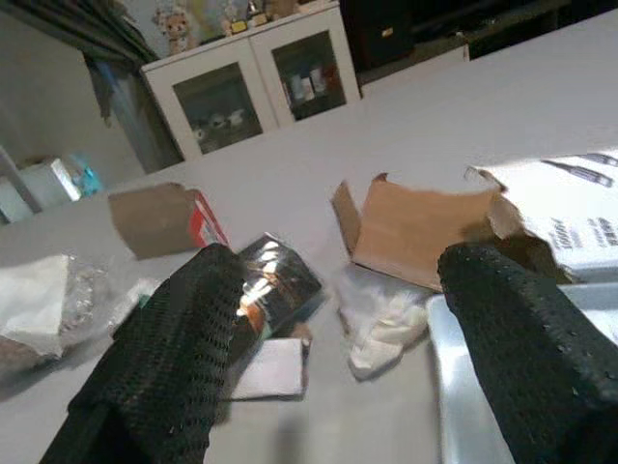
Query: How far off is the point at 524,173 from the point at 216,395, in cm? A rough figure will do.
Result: About 19 cm.
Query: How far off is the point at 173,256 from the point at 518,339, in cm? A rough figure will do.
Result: About 27 cm.
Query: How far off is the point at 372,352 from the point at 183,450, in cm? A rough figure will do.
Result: About 13 cm.
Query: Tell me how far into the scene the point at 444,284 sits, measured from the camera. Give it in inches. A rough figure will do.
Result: About 4 in.
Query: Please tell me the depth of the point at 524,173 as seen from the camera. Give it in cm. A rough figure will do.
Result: About 20 cm.
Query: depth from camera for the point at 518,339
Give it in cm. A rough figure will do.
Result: About 7 cm.
